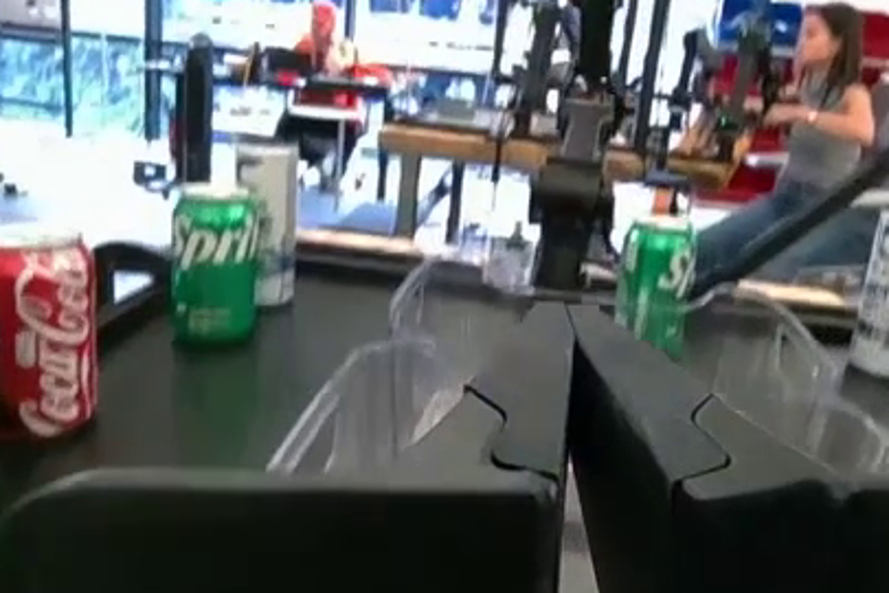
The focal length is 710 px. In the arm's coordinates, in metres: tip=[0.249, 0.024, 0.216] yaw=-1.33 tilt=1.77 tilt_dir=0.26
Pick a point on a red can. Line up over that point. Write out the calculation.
Red can: pixel (34, 260)
Spot straight below the gripper: below the picture
Error right in the picture ≈ -0.288 m
Error up in the picture ≈ 0.312 m
Picture right, in the arm's axes = (cos(yaw), sin(yaw)) = (cos(-1.33), sin(-1.33)) = (0.238, -0.971)
Picture up, in the arm's axes = (-sin(yaw), cos(yaw)) = (0.971, 0.238)
Move = error right × picture right + error up × picture up = -0.288 × (0.238, -0.971) + 0.312 × (0.971, 0.238) = (0.234, 0.354) m
Target = tip + move = (0.249, 0.024) + (0.234, 0.354) = (0.483, 0.378) m
Length of the move = √(0.234² + 0.354²) = 0.424 m
Already lined up (within 0.02 m)? 0.424 ≥ 0.02, so no
